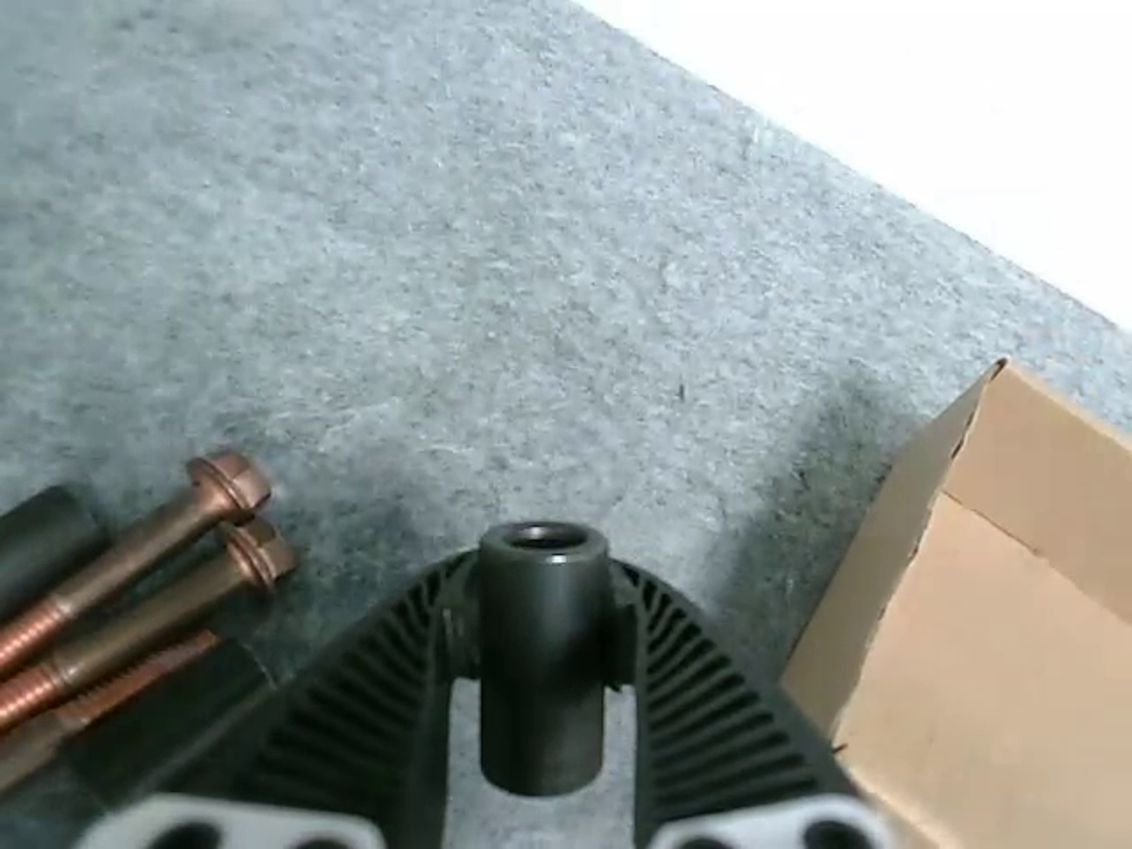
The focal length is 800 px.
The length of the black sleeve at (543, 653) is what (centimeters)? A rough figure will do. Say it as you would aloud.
four centimetres
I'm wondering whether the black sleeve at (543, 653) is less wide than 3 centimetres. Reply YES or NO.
YES
